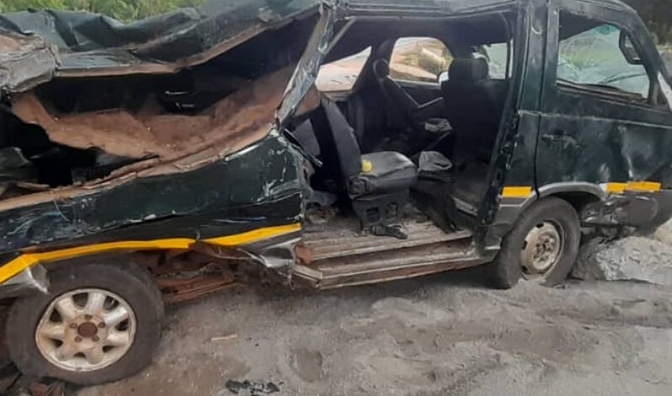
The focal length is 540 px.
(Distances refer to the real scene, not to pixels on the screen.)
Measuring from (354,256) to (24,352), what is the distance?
1902mm

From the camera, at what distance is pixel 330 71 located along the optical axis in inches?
312

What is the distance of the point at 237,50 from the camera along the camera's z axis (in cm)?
321

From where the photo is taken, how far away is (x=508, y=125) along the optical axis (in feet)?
11.5

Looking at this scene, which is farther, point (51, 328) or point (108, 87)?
point (108, 87)

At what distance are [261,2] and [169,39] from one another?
0.47 metres

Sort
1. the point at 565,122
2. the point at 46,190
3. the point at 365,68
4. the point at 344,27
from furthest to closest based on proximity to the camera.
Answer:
the point at 365,68
the point at 565,122
the point at 344,27
the point at 46,190

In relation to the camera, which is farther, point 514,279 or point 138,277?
point 514,279

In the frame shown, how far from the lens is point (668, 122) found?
418 centimetres

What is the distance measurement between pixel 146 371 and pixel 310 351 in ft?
2.98

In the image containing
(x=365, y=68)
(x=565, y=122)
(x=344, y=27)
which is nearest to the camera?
(x=344, y=27)

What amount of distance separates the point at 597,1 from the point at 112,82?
10.4 feet

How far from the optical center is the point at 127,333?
2.67m

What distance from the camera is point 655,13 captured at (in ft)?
60.9

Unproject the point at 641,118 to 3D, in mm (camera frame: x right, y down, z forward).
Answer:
(2121, -560, 4025)

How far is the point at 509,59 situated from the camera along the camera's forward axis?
12.2 feet

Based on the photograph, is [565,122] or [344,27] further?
[565,122]

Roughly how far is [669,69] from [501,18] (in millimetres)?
1831

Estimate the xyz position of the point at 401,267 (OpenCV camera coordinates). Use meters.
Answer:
(0.40, 0.44, 3.48)

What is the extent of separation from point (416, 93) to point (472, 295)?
227 cm

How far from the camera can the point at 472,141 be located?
4419 mm

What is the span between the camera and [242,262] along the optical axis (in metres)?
2.95

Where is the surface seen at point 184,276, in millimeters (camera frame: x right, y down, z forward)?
(-863, 445, 3003)
